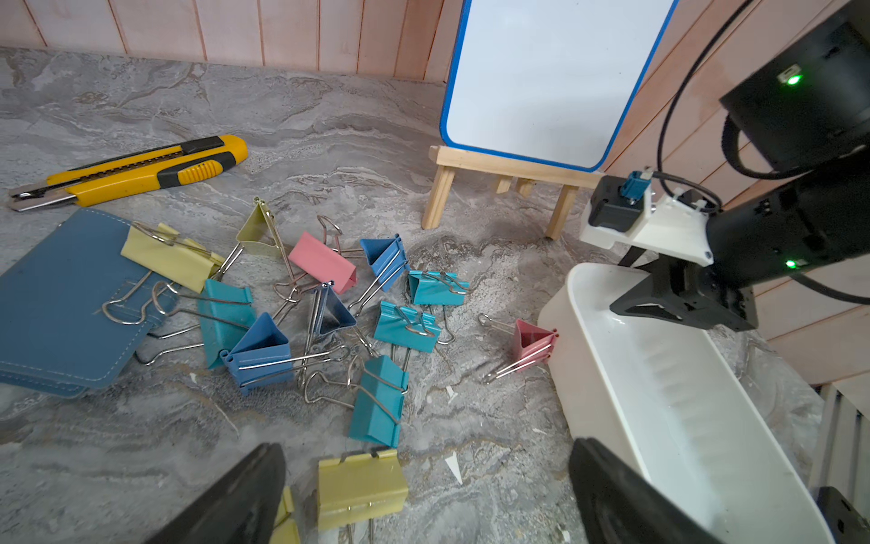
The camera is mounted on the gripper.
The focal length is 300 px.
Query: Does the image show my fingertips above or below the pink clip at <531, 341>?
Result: below
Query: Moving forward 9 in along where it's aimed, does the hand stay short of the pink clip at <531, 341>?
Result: no
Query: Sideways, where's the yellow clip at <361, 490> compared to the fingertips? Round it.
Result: 4 cm left
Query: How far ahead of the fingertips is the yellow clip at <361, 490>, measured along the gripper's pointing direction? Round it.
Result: 4 cm
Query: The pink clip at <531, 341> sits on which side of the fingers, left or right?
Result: right
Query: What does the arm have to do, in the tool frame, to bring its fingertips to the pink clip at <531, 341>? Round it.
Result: 9 cm right, 8 cm down and 15 cm forward
